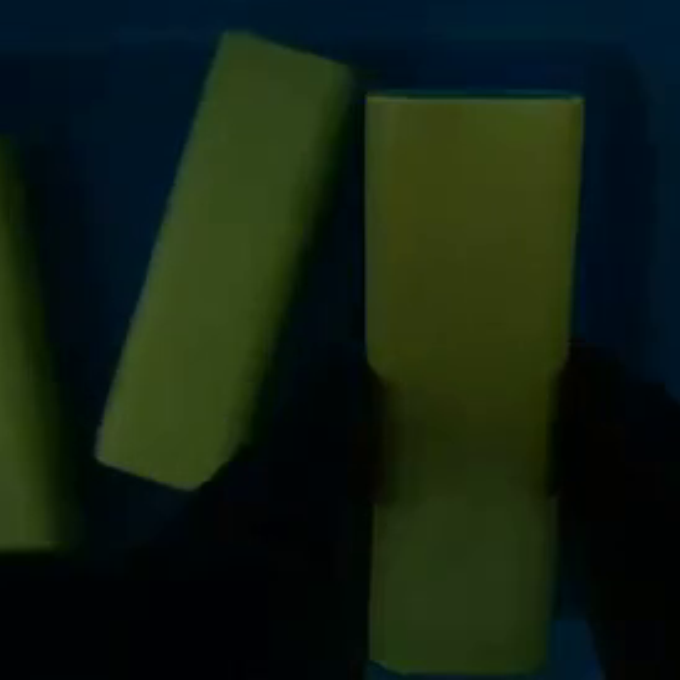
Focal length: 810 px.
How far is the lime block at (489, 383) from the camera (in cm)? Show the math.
Real size: about 2.1 cm
Opposite edges: (380, 383), (557, 383)
Apparent size = 557 - 380 = 177 px
Depth = focal length * real size / apparent size = 810 * 2.1 / 177 = 9.6 cm
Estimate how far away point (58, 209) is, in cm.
14.0
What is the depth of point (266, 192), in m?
0.12
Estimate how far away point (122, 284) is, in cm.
14.0
